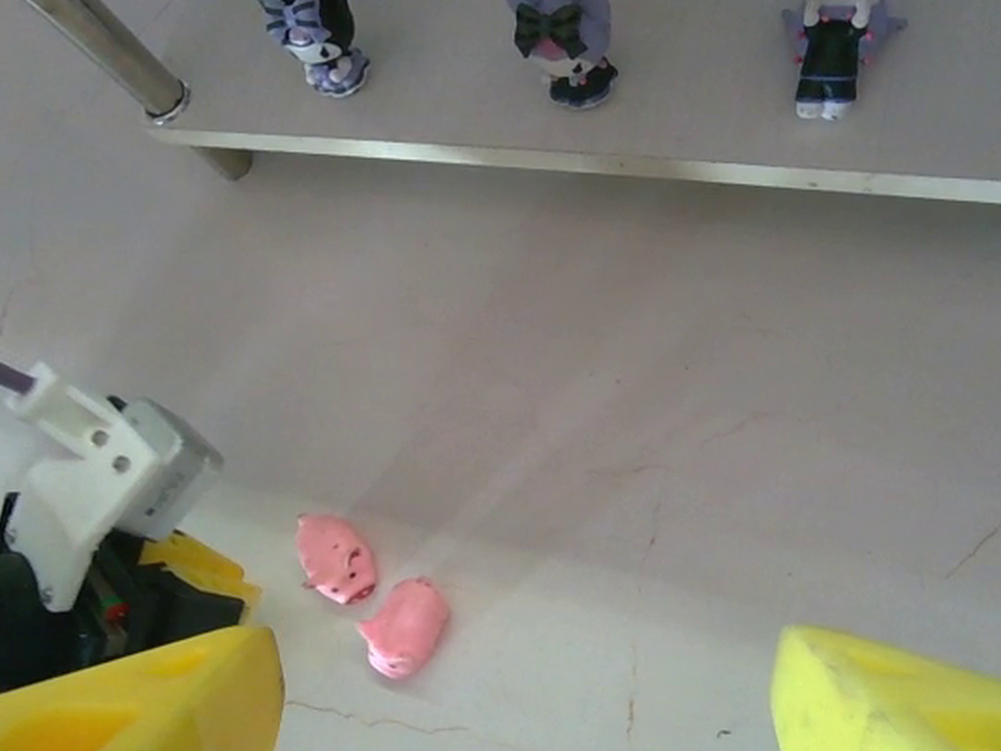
Based on the image, is the small pink plastic pig @ (x=400, y=635) less than 2 cm across?
(A) Yes (B) No
Answer:
(B) No
Picture the camera frozen in place: which way must the dark figurine @ (x=308, y=23) move to reach the horizontal centre of the image?
(A) right (B) left
Answer:
(A) right
With respect to the picture, does the dark figurine @ (x=308, y=23) head down or up to reach the small pink plastic pig @ (x=400, y=635)?
(A) up (B) down
Answer:
(B) down
